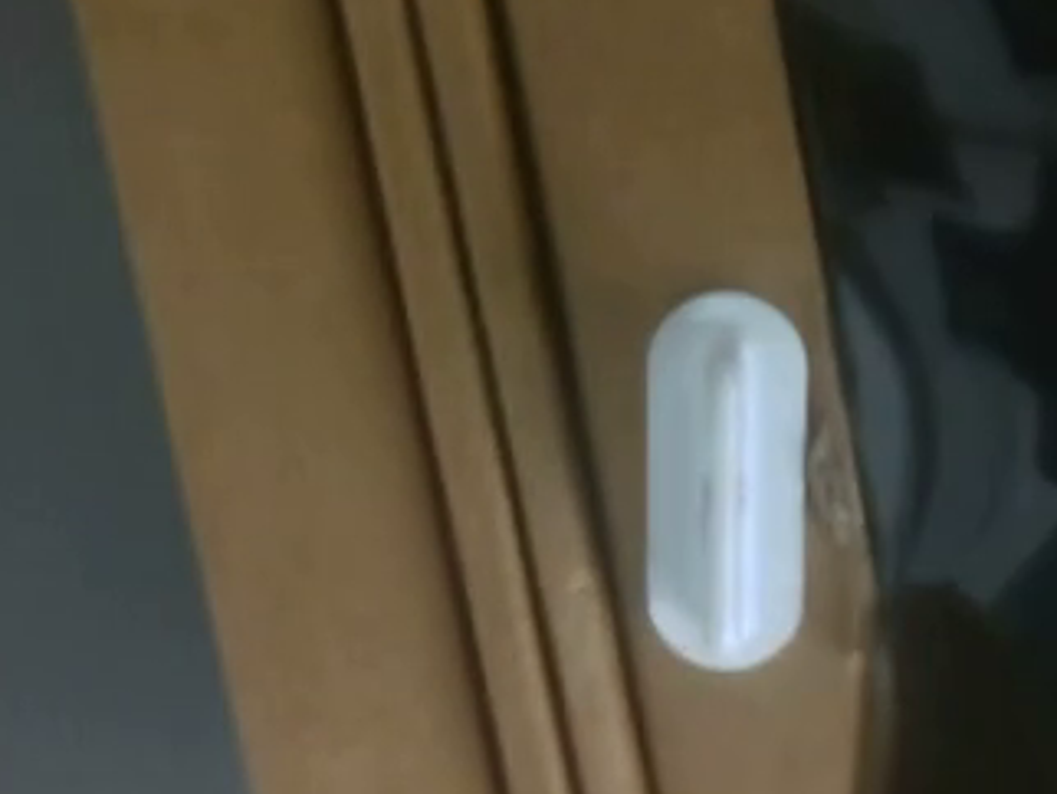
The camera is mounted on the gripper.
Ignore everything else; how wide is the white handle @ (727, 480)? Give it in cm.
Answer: 1.6 cm
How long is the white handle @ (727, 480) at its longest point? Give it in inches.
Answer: 1.6 in
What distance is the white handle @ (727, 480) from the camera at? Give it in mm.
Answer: 203 mm
